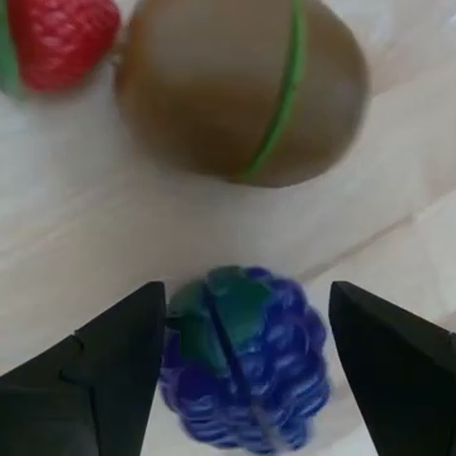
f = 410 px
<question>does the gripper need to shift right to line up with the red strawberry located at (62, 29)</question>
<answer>no</answer>
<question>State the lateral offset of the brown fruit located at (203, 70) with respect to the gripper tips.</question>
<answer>1.2 cm left</answer>
